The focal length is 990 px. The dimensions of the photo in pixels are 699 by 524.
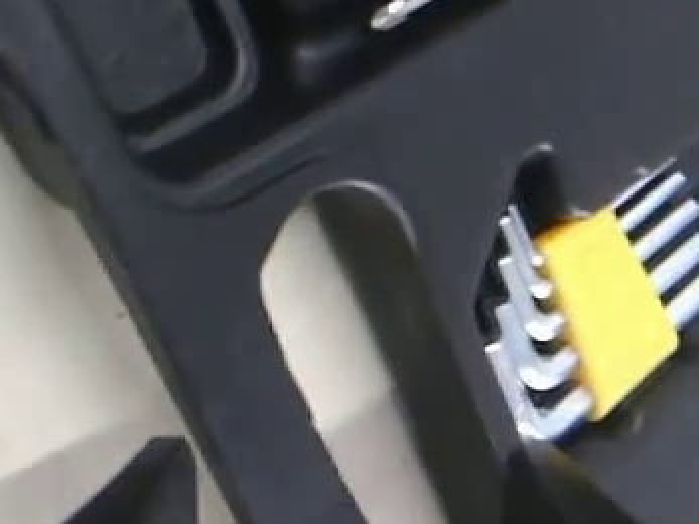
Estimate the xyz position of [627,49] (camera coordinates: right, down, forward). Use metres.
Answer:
(0.046, -0.035, 0.168)

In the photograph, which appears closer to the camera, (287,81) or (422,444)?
(287,81)

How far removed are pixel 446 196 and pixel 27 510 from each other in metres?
0.07

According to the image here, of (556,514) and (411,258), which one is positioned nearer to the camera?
(556,514)

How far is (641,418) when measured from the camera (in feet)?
0.58

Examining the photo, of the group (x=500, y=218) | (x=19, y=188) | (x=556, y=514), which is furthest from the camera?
(x=500, y=218)

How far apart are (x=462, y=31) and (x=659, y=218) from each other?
2.47 inches

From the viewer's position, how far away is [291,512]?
0.13m

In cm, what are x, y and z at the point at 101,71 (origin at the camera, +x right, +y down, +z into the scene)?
(-3.3, -2.5, 13.2)

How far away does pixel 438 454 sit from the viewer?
16.7cm

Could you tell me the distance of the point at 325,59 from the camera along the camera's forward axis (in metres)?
0.14

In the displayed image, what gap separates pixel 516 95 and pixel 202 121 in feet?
0.16

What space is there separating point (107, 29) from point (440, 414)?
0.08 metres

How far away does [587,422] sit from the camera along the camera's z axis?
0.17 metres

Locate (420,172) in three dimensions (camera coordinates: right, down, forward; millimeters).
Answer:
(10, -13, 142)

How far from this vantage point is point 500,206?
0.15 meters

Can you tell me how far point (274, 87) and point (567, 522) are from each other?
0.07 m

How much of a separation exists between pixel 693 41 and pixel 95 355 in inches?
4.56

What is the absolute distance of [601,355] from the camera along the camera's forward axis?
0.17 m

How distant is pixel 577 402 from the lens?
0.559 feet

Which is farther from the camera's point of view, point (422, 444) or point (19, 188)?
point (422, 444)

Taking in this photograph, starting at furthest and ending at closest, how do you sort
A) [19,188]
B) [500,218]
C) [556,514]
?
[500,218] > [19,188] > [556,514]

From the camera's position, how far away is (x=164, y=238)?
0.12 m
